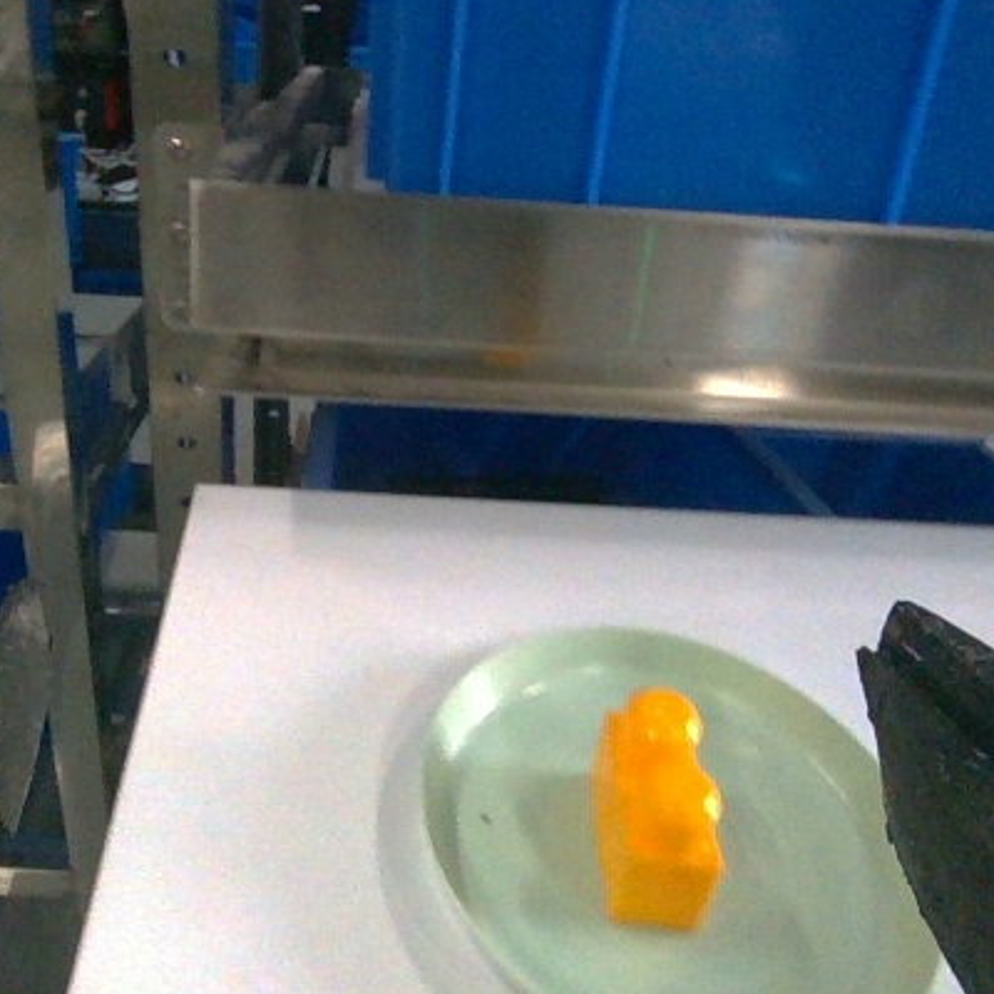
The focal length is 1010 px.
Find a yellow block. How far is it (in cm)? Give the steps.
Location: (657, 808)
Endpoints: (650, 689), (665, 927)
Size in the image = √((665 − 650)² + (927 − 689)²) = 238 px
Physical size ≈ 7.7 cm
Distance from the camera = focal length × physical size ÷ size in the image = 1010 × 7.7 ÷ 238 = 32.7 cm
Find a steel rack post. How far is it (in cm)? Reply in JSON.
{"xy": [21, 309], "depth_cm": 59.0}
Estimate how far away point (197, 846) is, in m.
0.36
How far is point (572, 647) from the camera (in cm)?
42.8
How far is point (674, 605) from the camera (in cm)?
48.1
